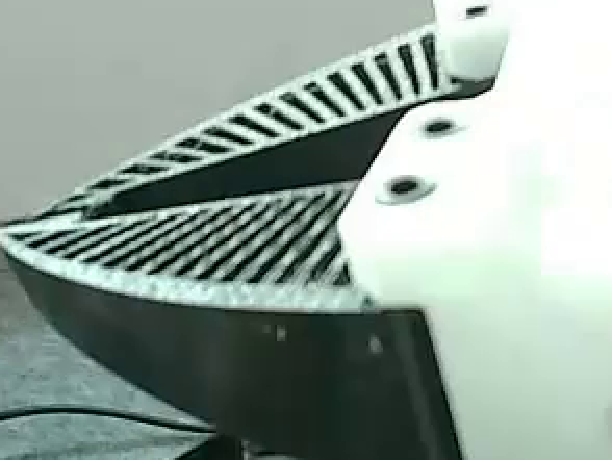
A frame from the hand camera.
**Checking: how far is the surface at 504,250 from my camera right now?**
8.0 cm

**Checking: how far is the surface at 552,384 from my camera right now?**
8.2 cm

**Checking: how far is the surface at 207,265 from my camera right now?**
10.1 cm

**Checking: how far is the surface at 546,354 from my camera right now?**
8.1 cm

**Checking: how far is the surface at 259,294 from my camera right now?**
9.2 cm

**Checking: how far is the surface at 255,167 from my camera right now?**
13.2 cm

